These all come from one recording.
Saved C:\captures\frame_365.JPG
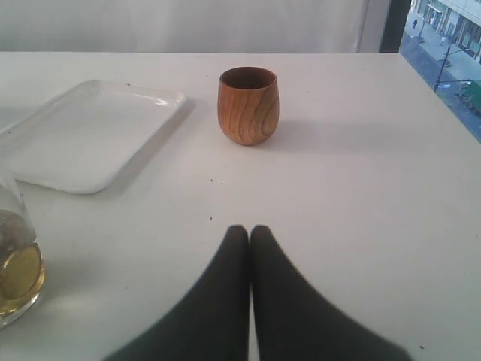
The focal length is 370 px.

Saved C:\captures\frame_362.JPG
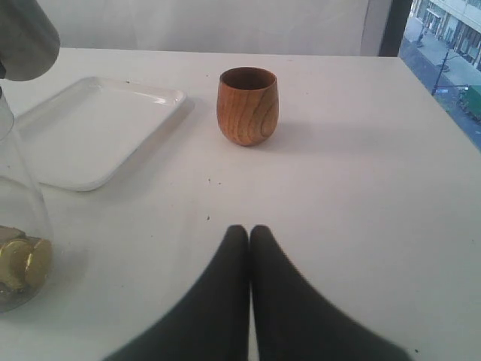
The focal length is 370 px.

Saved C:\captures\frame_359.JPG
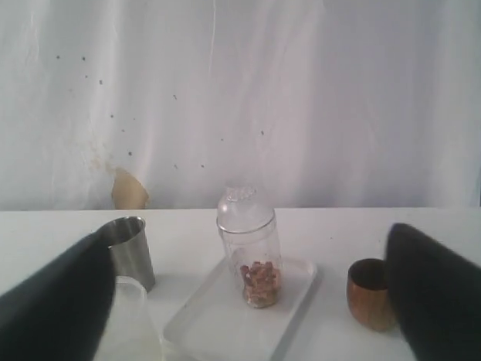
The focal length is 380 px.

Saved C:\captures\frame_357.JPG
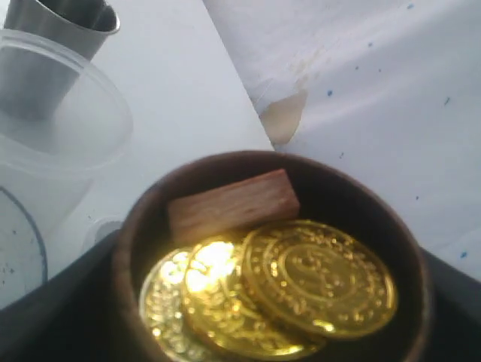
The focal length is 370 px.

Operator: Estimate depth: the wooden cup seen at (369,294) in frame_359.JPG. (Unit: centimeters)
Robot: 49.9
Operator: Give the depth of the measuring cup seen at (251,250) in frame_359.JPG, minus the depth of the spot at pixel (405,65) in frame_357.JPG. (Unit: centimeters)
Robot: -10.8
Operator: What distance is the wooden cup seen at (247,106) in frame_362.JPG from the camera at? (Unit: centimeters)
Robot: 41.6
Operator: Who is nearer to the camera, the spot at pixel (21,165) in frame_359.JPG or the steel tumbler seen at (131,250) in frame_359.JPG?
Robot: steel tumbler seen at (131,250) in frame_359.JPG
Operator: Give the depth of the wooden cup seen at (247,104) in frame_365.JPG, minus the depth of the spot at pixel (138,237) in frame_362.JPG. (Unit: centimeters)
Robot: 7.2
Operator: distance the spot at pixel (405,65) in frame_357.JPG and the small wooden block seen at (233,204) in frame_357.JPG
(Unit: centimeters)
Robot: 64.1
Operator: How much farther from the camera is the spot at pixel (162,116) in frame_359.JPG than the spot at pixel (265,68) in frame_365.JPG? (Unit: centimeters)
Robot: 18.7
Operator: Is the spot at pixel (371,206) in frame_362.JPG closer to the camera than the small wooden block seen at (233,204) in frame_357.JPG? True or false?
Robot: false
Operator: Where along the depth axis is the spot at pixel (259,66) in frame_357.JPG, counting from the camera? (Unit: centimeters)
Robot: 93.5
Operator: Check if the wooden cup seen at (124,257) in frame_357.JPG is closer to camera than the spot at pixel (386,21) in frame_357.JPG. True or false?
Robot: true
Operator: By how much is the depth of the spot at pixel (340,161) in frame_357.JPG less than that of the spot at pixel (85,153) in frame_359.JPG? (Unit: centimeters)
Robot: 25.2
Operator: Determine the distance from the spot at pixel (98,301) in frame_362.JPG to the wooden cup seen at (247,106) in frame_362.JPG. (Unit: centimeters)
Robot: 24.5
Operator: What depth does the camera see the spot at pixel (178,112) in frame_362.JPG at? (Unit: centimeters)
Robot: 53.1
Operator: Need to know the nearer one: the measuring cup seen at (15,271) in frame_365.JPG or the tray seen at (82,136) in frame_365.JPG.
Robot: measuring cup
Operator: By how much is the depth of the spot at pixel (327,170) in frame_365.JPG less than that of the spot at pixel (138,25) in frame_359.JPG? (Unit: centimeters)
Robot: 35.5
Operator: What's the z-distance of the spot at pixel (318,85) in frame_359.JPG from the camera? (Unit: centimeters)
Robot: 74.6
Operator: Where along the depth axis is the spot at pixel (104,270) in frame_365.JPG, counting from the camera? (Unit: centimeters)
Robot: 30.5
